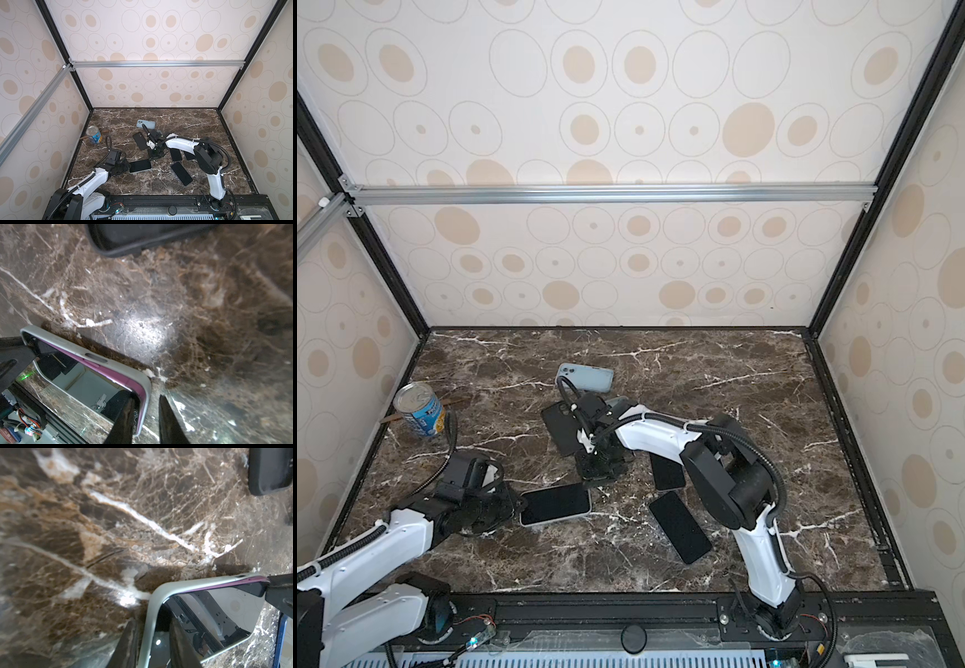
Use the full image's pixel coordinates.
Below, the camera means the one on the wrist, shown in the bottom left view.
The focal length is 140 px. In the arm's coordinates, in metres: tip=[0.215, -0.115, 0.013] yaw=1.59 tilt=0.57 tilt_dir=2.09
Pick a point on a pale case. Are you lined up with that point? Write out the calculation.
Pale case: pixel (149, 618)
Going straight down, the gripper lands at: (151, 629)
Gap right in the picture ≈ -0.001 m
Gap up in the picture ≈ 0.009 m
Picture right, in the arm's axes = (cos(yaw), sin(yaw)) = (cos(1.59), sin(1.59)) = (-0.019, 1.000)
Picture up, in the arm's axes = (-sin(yaw), cos(yaw)) = (-1.000, -0.019)
Move = gap right × picture right + gap up × picture up = -0.001 × (-0.019, 1.000) + 0.009 × (-1.000, -0.019) = (-0.009, -0.001) m
Target = tip + move = (0.215, -0.115) + (-0.009, -0.001) = (0.206, -0.116) m
Length of the move = √((-0.009)² + (-0.001)²) = 0.009 m
Lined up (within 0.02 m)? 0.009 < 0.02, so yes
